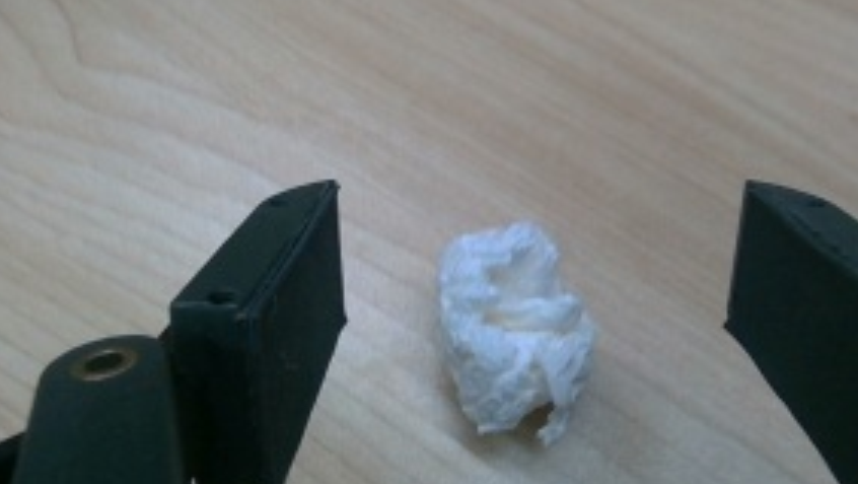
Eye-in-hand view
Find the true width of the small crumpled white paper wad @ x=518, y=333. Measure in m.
0.031 m
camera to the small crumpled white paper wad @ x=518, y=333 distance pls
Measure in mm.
127 mm
